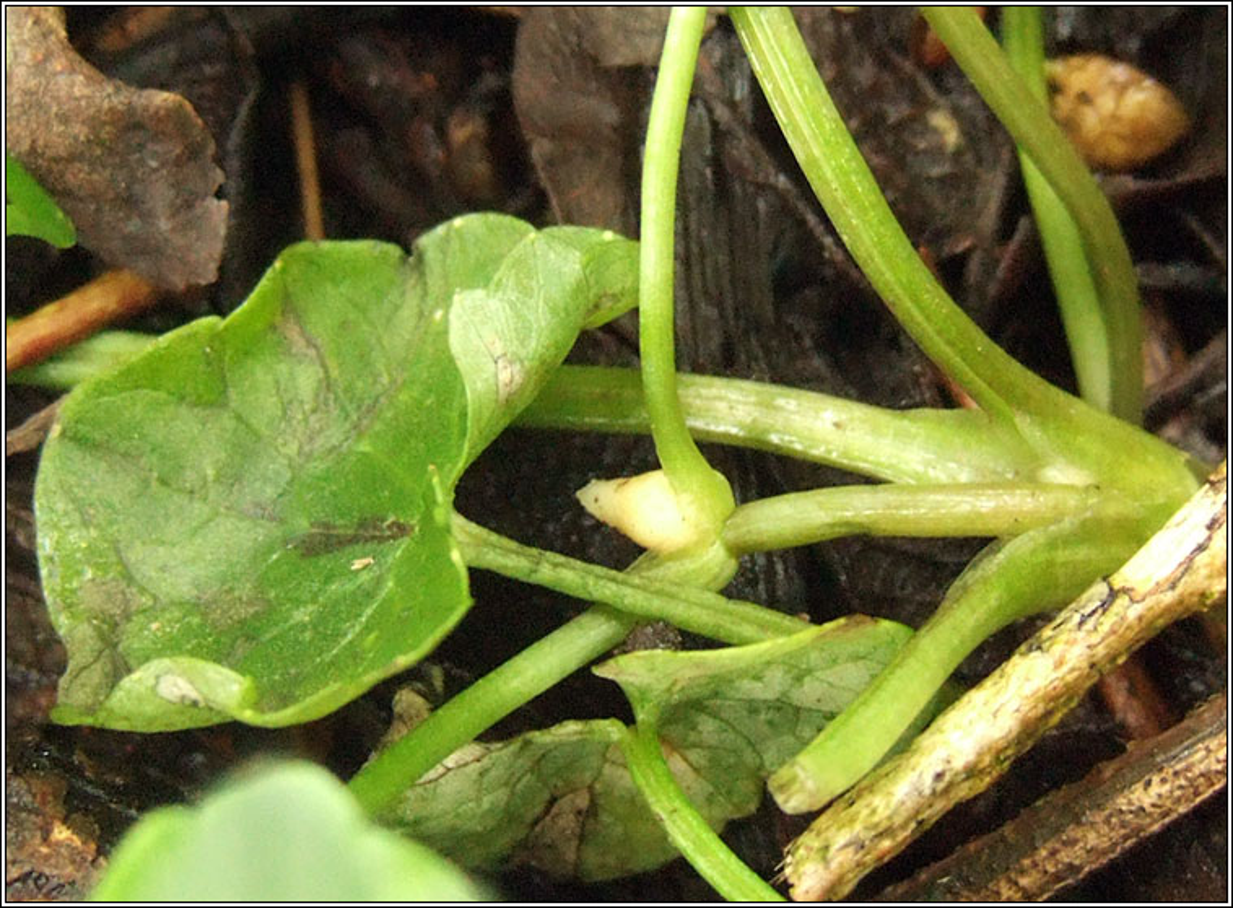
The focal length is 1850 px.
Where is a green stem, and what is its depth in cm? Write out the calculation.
Location: (796, 425)
Opposite edges: (542, 391), (1035, 459)
Span in pixels = √((1035 − 542)² + (459 − 391)²) = 498 px
Actual span ≈ 2.2 cm
Depth = focal length × actual span / span in pixels = 1850 × 2.2 / 498 = 8.2 cm
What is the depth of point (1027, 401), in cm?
8.0
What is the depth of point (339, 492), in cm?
7.5
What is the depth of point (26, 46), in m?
0.08
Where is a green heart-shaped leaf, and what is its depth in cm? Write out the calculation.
Location: (300, 474)
Opposite edges: (56, 708), (573, 230)
Span in pixels = √((573 − 56)² + (708 − 230)²) = 704 px
Actual span ≈ 2.8 cm
Depth = focal length × actual span / span in pixels = 1850 × 2.8 / 704 = 7.4 cm
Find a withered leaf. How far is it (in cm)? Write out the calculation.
Location: (113, 157)
Opposite edges: (5, 10), (213, 277)
Span in pixels = √((213 − 5)² + (277 − 10)²) = 338 px
Actual span ≈ 1.5 cm
Depth = focal length × actual span / span in pixels = 1850 × 1.5 / 338 = 8.2 cm
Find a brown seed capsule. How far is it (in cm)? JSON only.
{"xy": [1115, 111], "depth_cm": 9.5}
